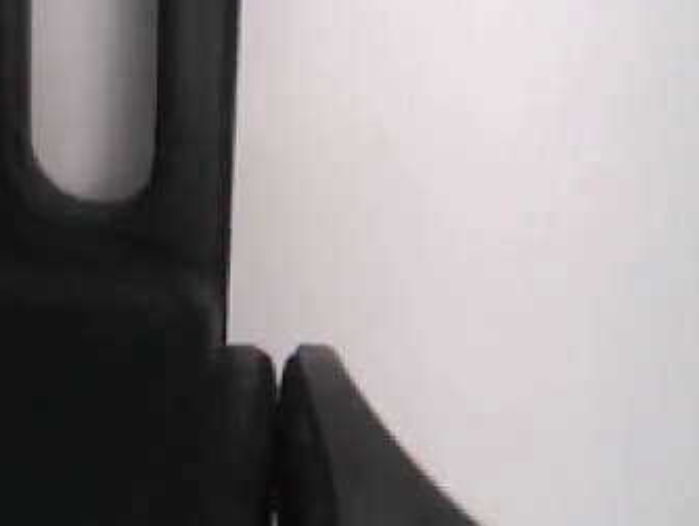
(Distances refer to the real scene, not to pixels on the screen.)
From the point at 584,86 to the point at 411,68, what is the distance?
39mm

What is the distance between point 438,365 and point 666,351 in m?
0.052

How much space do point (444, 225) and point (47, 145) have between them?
88 mm

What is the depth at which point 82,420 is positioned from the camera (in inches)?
6.83

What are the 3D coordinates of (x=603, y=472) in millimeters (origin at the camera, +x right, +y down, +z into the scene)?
(58, 48, 251)

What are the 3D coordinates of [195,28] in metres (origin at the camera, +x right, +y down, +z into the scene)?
(-0.029, -0.044, 0.190)

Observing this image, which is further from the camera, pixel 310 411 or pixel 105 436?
pixel 105 436

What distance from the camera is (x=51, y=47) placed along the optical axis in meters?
0.207

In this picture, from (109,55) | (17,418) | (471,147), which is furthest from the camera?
(471,147)

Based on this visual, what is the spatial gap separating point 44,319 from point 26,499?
3.1cm

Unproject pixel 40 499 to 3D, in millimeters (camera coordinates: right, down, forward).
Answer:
(-52, 40, 175)

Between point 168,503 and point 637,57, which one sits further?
point 637,57

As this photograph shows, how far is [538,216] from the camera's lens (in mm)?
235

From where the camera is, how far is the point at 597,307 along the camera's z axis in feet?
0.790

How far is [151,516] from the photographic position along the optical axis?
79 mm

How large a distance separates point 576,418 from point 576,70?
80 mm

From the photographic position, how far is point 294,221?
22.6cm

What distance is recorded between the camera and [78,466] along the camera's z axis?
0.573 feet

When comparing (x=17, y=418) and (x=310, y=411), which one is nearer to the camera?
(x=310, y=411)

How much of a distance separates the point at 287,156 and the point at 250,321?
3.8 cm

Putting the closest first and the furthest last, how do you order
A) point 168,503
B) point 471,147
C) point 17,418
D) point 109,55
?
1. point 168,503
2. point 17,418
3. point 109,55
4. point 471,147

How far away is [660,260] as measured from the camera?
0.787 feet

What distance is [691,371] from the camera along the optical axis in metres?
0.248
